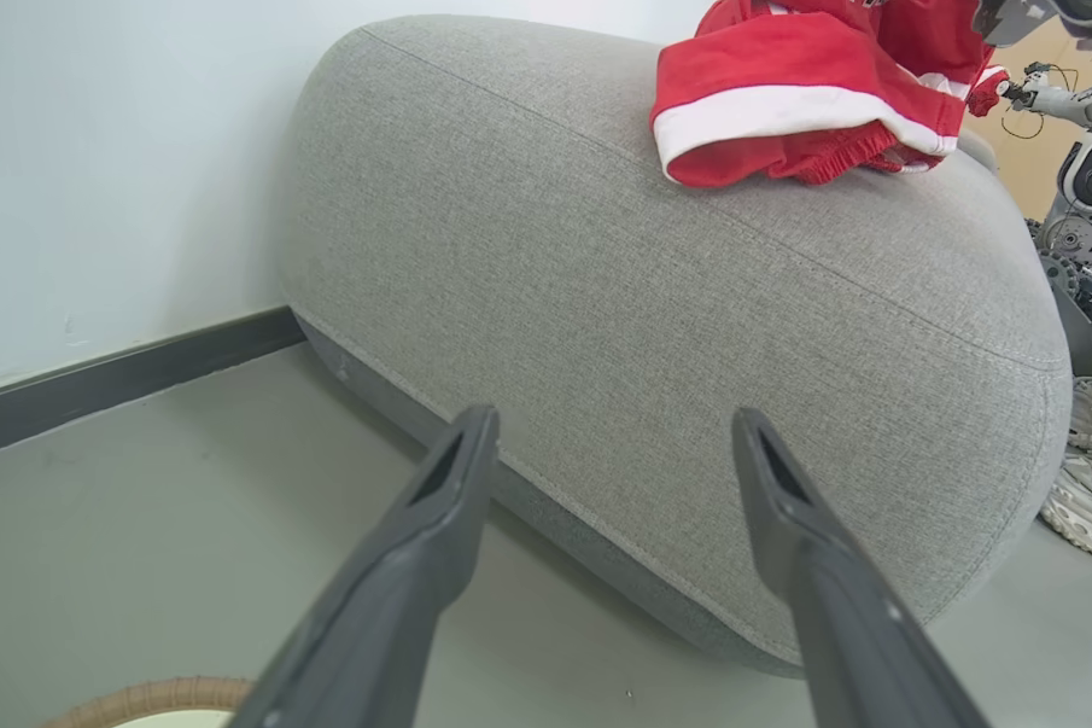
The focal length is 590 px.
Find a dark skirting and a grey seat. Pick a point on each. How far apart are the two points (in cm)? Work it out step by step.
Dark skirting: pixel (50, 399), depth ~ 42.2 cm
Grey seat: pixel (679, 306), depth ~ 31.4 cm
Difference across the image ~ 46.3 cm
Depth difference = 42.2 - 31.4 = 10.8 cm
Straight-line distance = sqrt(difference across the image**2 + depth difference**2) = sqrt(46.3**2 + 10.8**2) = 47.5 cm
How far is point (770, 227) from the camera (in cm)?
30.7
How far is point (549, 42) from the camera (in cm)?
39.7
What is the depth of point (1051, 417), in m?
0.291
